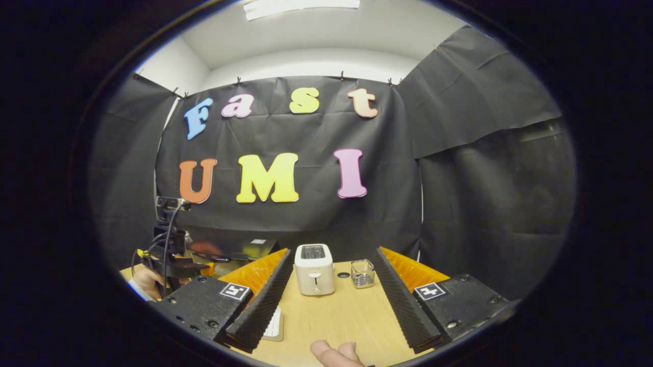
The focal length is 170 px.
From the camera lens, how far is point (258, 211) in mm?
846

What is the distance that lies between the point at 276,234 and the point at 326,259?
0.44 meters

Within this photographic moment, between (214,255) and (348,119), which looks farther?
(348,119)

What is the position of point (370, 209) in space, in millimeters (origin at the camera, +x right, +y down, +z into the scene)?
(239, 142, 907)

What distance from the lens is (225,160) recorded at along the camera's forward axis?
0.83 metres

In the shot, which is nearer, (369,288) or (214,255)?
(214,255)

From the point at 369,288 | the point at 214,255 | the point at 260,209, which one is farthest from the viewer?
the point at 260,209

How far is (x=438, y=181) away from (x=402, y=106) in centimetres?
65.0

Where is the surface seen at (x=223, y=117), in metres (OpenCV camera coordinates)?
(-0.711, -0.536, 0.841)

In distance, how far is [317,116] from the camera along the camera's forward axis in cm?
93.0

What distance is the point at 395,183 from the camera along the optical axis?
92.4 cm

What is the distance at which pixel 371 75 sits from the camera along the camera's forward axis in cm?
99.7

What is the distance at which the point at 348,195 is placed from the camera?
0.90 meters

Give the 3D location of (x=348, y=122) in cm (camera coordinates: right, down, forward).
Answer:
(12.5, -45.6, 93.1)

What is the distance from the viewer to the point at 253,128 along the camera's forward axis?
87.8cm

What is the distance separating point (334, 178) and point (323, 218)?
0.26 meters

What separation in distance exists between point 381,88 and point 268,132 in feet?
2.93

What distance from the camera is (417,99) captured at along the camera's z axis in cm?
78.4

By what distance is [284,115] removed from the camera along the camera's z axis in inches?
35.75

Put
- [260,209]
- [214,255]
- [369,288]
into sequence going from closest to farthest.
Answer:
[214,255]
[369,288]
[260,209]

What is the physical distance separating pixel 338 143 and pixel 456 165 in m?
0.66

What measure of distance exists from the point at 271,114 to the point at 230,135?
0.998 feet

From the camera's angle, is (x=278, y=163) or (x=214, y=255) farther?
(x=278, y=163)
